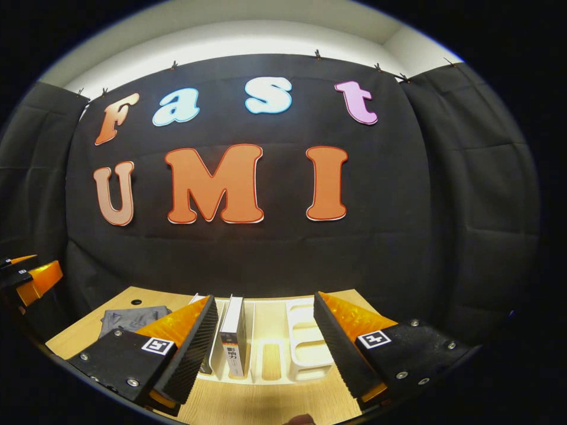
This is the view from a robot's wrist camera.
Q: From this vantage point, how far off is the white bookshelf near (307, 349)?
A. 0.562 metres
B. 0.279 metres
A: B
Q: I'd like to know which is nearer the camera: the upright book near (234, 330) or the point at (310, 100).
A. the point at (310, 100)
B. the upright book near (234, 330)
A: B
Q: The upright book near (234, 330) to the white bookshelf near (307, 349), how far?
A. 0.077 metres
B. 0.160 metres
A: B
Q: Work out how far the point at (175, 131) is from the camera's viewpoint.
A. 0.296 metres
B. 0.539 metres
C. 0.982 metres
D. 0.163 metres
A: B
Q: Based on this photo, what's the distance between the point at (175, 131) and the point at (244, 211)?
A. 0.248 metres
B. 0.715 metres
C. 0.421 metres
A: C
Q: How much distance separates the camera from the point at (337, 274)?
A. 0.708 metres
B. 1.296 metres
A: A
Q: camera to the point at (260, 333) distance pls
A. 0.426 metres
B. 0.928 metres
A: A
Q: So how far away from us is the point at (394, 262) in this picture?
A. 3.240 metres
B. 1.530 metres
C. 0.722 metres
A: C
